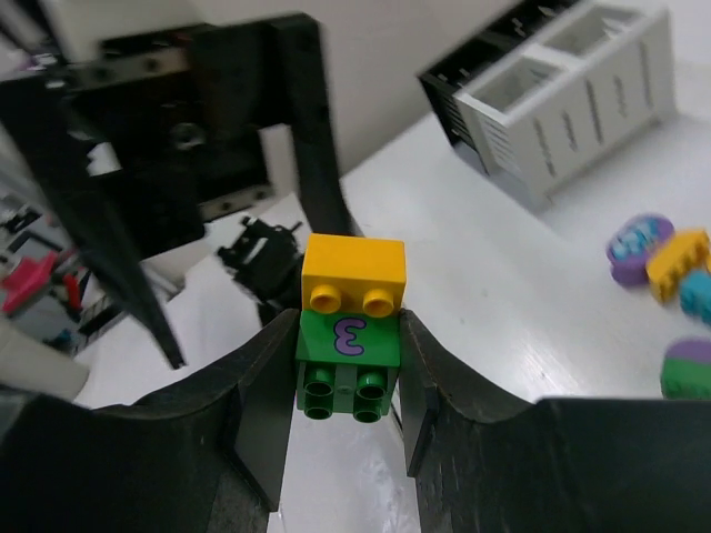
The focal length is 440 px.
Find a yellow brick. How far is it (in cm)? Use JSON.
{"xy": [351, 274], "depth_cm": 13.0}
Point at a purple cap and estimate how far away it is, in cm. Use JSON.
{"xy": [636, 243], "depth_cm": 38.5}
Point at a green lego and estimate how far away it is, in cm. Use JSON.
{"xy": [347, 352], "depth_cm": 13.1}
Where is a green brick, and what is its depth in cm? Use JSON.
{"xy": [684, 378], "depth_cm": 30.5}
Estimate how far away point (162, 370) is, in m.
0.697
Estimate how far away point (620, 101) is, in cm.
45.0
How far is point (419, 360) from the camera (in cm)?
9.8
